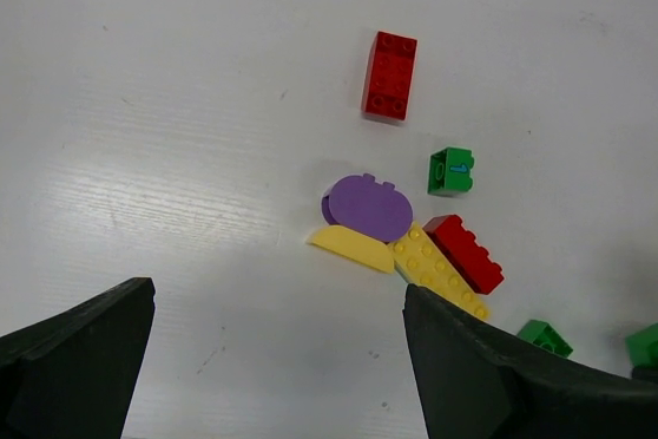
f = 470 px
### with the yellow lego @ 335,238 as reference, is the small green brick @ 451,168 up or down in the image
up

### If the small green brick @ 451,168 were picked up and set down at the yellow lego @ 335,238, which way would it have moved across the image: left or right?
left

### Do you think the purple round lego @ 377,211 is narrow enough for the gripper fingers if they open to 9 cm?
yes

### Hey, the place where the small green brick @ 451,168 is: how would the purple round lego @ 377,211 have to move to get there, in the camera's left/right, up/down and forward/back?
right: 5.5 cm; up: 3.2 cm; forward: 0.7 cm

